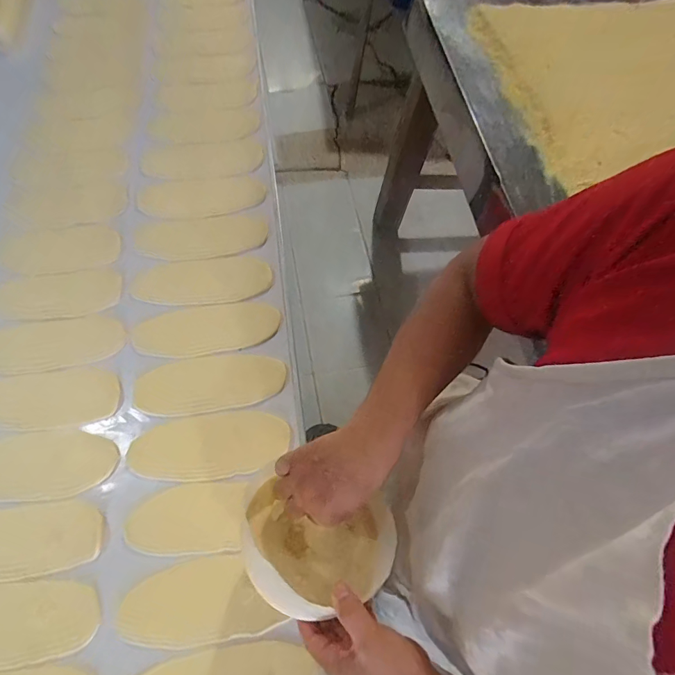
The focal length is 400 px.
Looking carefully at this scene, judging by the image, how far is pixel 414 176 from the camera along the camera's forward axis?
1.538m

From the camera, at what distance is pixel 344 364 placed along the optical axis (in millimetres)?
1655

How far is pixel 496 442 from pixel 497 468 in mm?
19

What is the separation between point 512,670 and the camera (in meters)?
0.260

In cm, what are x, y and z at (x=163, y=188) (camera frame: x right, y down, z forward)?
(-34.1, -29.1, 76.7)

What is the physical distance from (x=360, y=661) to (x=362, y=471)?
0.522 feet

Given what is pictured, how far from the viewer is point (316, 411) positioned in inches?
58.27

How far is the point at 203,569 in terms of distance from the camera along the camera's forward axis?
1.694 feet

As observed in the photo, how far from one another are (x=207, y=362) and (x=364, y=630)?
1.368ft

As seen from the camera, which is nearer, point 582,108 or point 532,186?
point 532,186

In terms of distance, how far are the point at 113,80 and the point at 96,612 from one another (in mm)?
996

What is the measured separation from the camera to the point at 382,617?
58.1cm

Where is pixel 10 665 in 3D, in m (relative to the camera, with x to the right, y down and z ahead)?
(-0.391, 0.391, 0.464)

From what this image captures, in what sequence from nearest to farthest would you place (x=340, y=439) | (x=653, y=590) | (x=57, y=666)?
(x=653, y=590) < (x=340, y=439) < (x=57, y=666)

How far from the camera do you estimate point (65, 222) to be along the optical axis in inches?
27.20

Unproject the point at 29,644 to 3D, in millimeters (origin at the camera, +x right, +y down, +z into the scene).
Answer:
(-374, 372, 473)

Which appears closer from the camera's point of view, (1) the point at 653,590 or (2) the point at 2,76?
(1) the point at 653,590

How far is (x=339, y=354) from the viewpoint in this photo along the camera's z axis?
5.491 ft

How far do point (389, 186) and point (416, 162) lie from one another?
0.480ft

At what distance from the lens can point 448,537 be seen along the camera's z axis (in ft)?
1.171

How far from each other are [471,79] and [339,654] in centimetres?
108.9

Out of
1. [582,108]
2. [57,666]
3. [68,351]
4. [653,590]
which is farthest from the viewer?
[582,108]

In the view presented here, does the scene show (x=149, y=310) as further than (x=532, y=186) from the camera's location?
No
